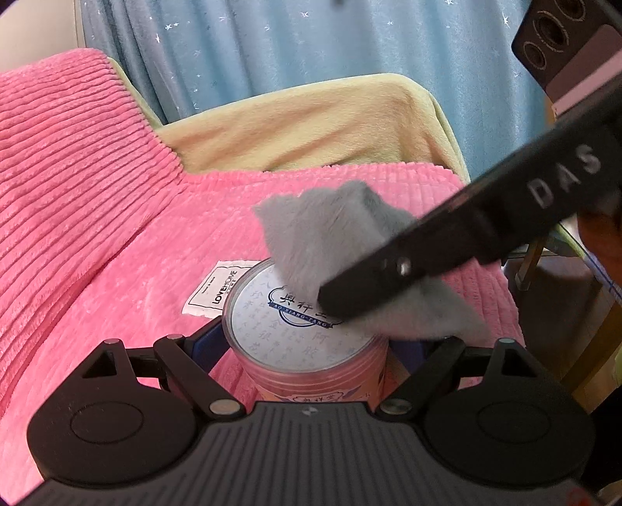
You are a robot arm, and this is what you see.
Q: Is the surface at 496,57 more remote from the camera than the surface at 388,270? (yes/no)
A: yes
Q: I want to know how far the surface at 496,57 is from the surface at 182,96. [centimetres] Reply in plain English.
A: My estimate is 73.2 cm.
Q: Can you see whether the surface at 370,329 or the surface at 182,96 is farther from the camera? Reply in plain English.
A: It would be the surface at 182,96.
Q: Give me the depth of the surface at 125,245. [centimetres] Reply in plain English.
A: Close to 40.8 cm.
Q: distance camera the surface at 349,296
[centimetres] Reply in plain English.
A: 9.7 cm or so.
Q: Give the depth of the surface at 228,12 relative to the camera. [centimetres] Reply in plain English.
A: Looks like 48.7 cm.
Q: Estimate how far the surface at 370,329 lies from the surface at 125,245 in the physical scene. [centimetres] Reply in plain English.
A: ~45.2 cm
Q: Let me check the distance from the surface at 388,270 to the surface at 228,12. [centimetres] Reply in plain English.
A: Looks like 73.3 cm.
